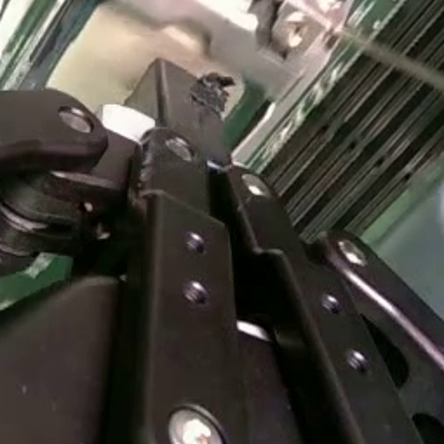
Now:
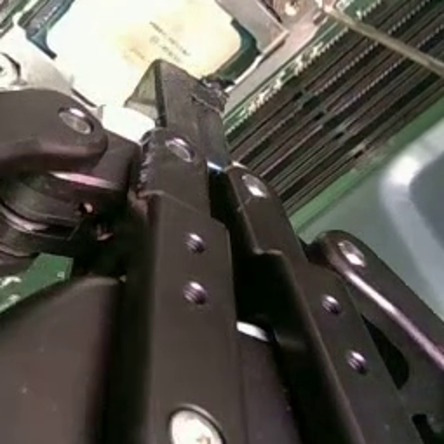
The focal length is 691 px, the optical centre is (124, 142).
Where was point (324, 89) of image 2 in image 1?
[354, 113]
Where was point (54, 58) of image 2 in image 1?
hidden
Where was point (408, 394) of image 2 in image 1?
on the gripper
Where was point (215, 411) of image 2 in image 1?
on the gripper
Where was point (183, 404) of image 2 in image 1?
on the gripper
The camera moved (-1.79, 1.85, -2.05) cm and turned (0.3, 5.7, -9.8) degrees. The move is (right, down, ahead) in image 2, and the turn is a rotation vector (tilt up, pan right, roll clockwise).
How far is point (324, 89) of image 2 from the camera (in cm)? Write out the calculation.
Match in image 1: (354, 113)
Lens distortion: small
Without the rotation = (354, 113) rotated by (-0.3, -5.7, 9.8) degrees = (281, 150)
Parallax in y = 150 - 89 = 61 px
Pixels from centre = 150 - 142 = 8 px
Depth = (focal length * move down - pixels from centre * move ahead) / parallax = (691 * 1.85 - 8 * (-2.05)) / 61 = (1278.35 - (-16.4)) / 61 = 1294.75 / 61 = 21.2 cm
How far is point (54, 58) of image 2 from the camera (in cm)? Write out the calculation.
Match in image 1: hidden, so can't triangulate
Depth by eye ~ 19.2 cm
